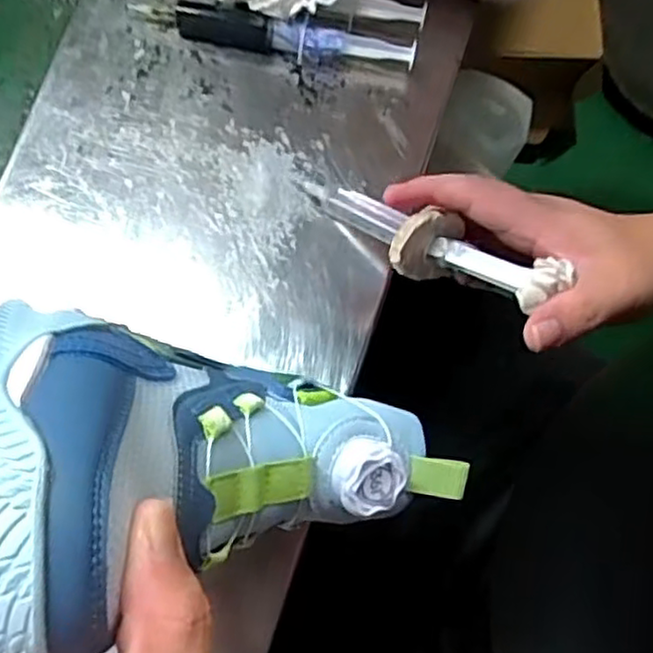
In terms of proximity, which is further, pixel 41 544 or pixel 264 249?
pixel 264 249

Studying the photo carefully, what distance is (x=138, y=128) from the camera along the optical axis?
1.457 feet

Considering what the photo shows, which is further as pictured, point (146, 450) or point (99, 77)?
point (99, 77)

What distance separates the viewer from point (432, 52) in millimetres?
481

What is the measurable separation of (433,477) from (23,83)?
0.386 metres

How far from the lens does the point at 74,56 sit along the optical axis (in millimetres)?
459

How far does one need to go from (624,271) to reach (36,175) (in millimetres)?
332

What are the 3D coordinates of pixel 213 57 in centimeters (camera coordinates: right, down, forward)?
(-7.3, -16.5, 46.8)

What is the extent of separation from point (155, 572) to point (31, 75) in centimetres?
42.7

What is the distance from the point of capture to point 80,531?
14.2 centimetres

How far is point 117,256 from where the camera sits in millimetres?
426

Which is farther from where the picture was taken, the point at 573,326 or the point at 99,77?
the point at 99,77

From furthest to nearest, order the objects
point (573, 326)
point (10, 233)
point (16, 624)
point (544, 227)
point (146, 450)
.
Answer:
1. point (10, 233)
2. point (544, 227)
3. point (573, 326)
4. point (146, 450)
5. point (16, 624)

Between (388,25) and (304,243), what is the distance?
15.7 cm

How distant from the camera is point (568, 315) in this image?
32.0cm

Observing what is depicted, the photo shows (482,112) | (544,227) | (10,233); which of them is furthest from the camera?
(482,112)

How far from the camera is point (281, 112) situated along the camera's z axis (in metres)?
0.456

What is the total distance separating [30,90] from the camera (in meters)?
0.480

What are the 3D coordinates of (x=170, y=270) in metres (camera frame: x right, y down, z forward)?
(-0.094, -0.031, 0.425)

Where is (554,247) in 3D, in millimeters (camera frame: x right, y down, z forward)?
(107, -35, 347)

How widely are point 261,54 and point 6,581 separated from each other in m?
0.404

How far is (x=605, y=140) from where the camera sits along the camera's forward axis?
1.360 meters

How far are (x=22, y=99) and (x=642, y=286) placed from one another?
0.395 meters
